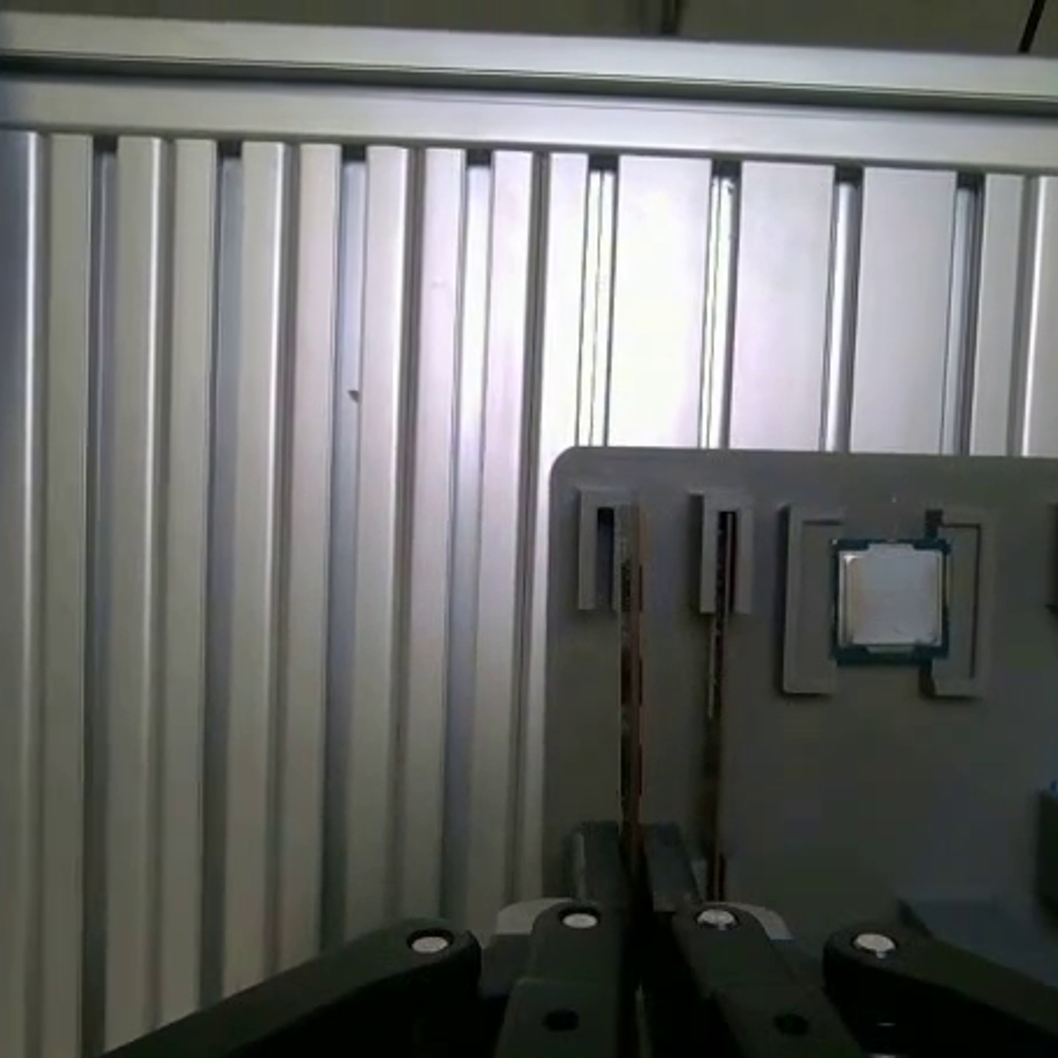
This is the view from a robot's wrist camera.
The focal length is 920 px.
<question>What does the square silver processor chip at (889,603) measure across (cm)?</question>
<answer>Approx. 3.2 centimeters.</answer>
